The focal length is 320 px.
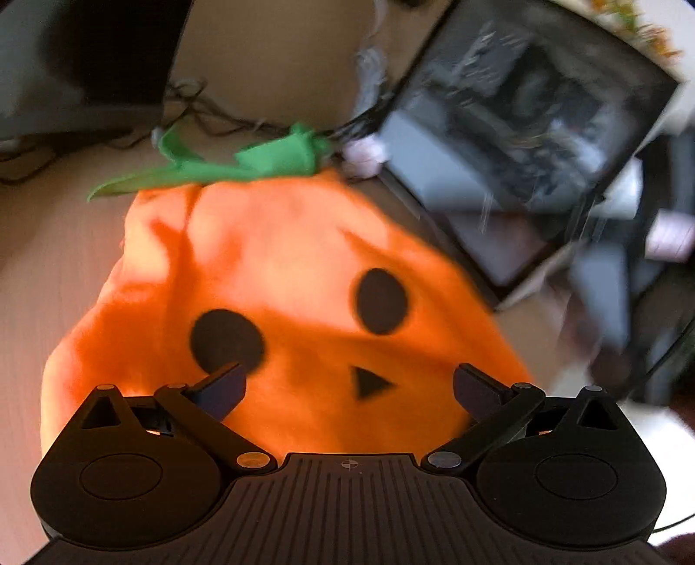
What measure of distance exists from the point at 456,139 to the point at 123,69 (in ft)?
1.374

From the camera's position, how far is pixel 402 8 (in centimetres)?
38.0

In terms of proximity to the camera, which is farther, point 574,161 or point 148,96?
point 574,161

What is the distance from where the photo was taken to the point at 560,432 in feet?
0.196

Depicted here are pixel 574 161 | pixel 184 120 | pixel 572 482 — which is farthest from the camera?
pixel 184 120

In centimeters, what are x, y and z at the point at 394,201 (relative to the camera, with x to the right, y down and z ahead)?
(6.9, -12.4, 49.1)

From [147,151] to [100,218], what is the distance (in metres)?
0.134

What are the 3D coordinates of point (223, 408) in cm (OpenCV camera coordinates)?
(-4.6, 4.6, 10.4)

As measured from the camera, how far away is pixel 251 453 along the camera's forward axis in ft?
0.201

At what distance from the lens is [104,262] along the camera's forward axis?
204mm

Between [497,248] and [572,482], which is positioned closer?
[572,482]

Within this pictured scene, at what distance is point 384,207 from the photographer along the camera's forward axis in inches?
18.31

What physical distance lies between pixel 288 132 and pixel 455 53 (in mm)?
293

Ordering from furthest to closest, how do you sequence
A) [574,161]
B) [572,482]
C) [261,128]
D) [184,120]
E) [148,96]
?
[261,128], [184,120], [574,161], [148,96], [572,482]

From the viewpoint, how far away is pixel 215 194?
22.9cm

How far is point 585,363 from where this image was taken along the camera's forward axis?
450 mm

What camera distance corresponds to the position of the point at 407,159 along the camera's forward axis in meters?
0.487

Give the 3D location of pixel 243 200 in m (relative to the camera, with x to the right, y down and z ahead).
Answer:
(-0.081, -0.062, 0.231)

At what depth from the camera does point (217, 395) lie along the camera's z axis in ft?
0.333

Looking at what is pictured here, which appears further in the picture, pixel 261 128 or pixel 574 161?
pixel 261 128

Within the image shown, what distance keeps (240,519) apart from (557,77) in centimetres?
46.1

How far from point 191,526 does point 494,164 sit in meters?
0.451

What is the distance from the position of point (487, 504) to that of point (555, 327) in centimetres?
56.9
